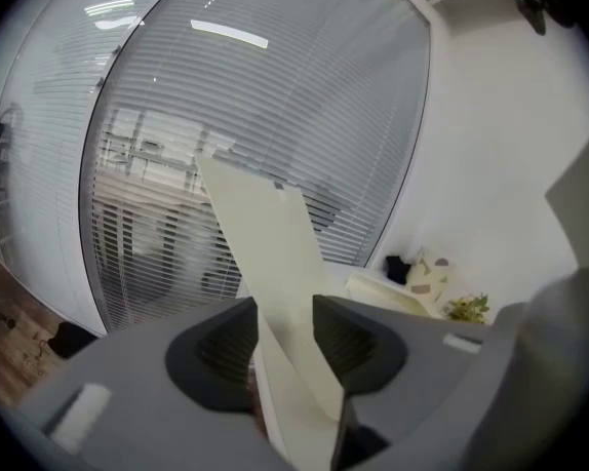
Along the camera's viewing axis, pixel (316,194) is 465 mm out.
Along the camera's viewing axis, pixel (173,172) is 310 mm out.
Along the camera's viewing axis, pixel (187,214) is 363 mm out.
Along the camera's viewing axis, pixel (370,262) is 617 mm out.
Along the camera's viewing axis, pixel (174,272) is 417 mm out.
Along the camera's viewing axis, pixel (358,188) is 506 mm out.
